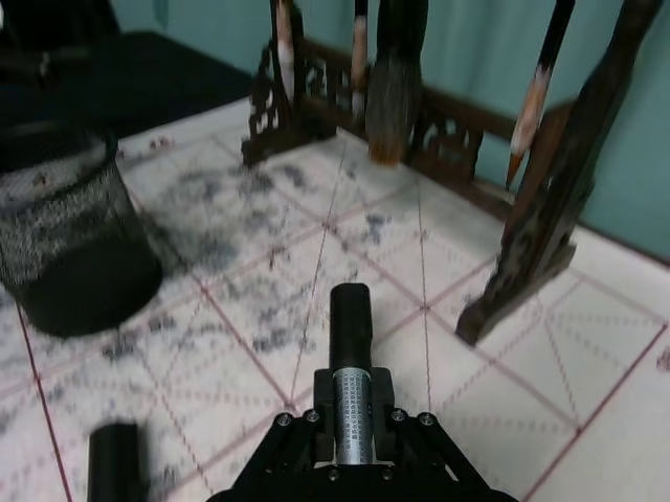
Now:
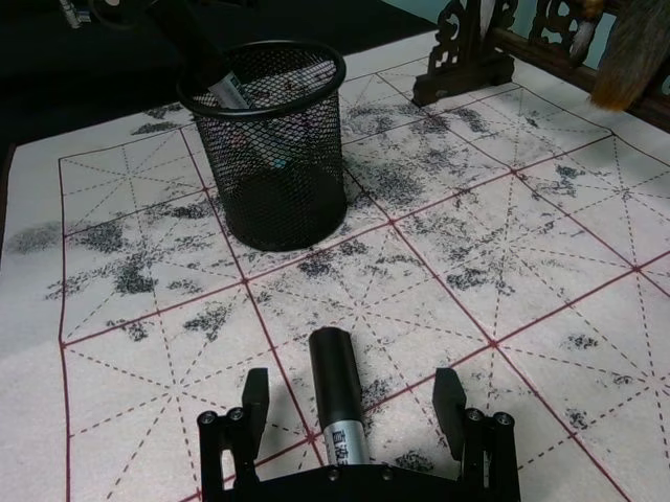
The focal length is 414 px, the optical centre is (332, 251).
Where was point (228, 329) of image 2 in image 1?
[8, 438]
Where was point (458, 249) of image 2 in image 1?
[266, 310]
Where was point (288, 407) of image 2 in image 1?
out of view
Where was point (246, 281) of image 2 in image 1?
[38, 377]
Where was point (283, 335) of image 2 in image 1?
[71, 434]
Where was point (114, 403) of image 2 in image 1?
out of view
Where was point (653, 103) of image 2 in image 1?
[418, 157]
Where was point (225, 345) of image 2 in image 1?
[1, 457]
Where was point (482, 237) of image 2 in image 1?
[290, 295]
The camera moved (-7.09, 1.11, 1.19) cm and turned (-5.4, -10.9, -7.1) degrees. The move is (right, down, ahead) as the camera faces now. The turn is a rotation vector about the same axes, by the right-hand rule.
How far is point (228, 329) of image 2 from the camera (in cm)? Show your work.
Match in image 1: (8, 438)
Lens distortion: small
Corrected for the turn = (8, 438) rotated by (5.4, 10.9, 7.1) degrees = (112, 344)
Parallax in x = 112 − 228 = -116 px
Pixels from centre = 112 − 332 = -220 px
Depth = (focal length × move right − pixels from centre × move ahead) ÷ parallax = (414 × (-7.09) − (-220) × 1.19) ÷ (-116) = (-2935.26 − (-261.8)) ÷ (-116) = -2673.46 ÷ (-116) = 23.0 cm
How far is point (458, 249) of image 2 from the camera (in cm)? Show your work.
Match in image 1: (266, 310)
Lens distortion: small
Corrected for the turn = (266, 310) rotated by (5.4, 10.9, 7.1) degrees = (341, 266)
Parallax in x = 341 − 458 = -117 px
Pixels from centre = 341 − 332 = 9 px
Depth = (focal length × move right − pixels from centre × move ahead) ÷ parallax = (414 × (-7.09) − 9 × 1.19) ÷ (-117) = (-2935.26 − 10.71) ÷ (-117) = -2945.97 ÷ (-117) = 25.2 cm
